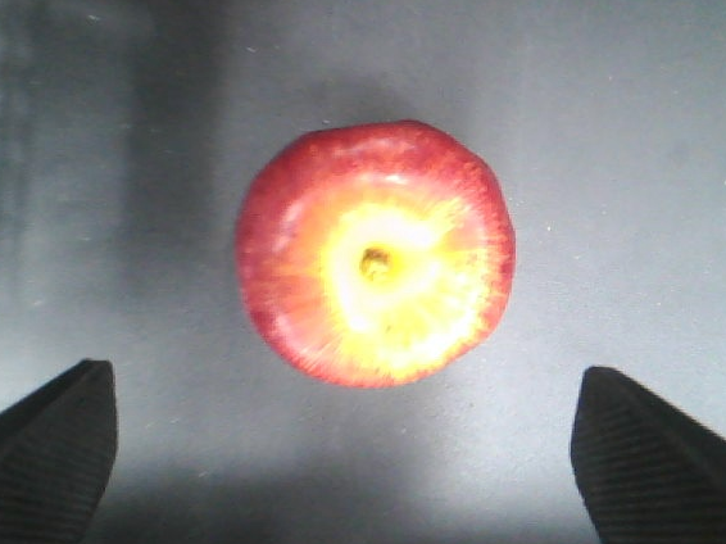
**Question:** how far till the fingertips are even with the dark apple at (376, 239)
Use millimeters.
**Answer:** About 43 mm.

